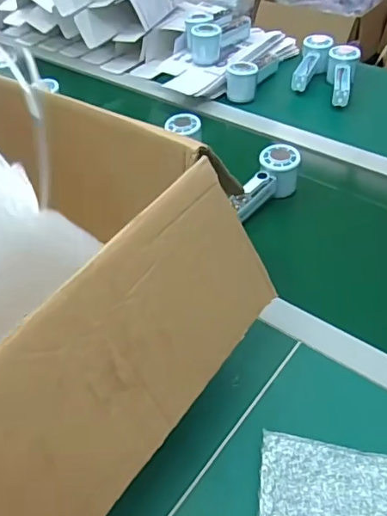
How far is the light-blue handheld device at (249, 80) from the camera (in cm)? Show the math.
Edge pixels: (225, 71), (276, 71)
Real span ≈ 9.8 cm
Apparent span = 276 - 225 = 51 px
Focal length ≈ 500 px
Distance from the camera = focal length · real span / apparent span = 500 · 9.8 / 51 = 96.1 cm
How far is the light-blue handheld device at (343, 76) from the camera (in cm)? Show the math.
Edge pixels: (346, 44), (340, 108)
Real span ≈ 12.0 cm
Apparent span = √((346 - 340)² + (108 - 44)²) = 64 px
Distance from the camera = focal length · real span / apparent span = 500 · 12.0 / 64 = 93.8 cm
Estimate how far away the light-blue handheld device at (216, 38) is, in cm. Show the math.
Edge pixels: (189, 45), (249, 34)
Real span ≈ 12.0 cm
Apparent span = √((249 - 189)² + (45 - 34)²) = 61 px
Distance from the camera = focal length · real span / apparent span = 500 · 12.0 / 61 = 98.4 cm
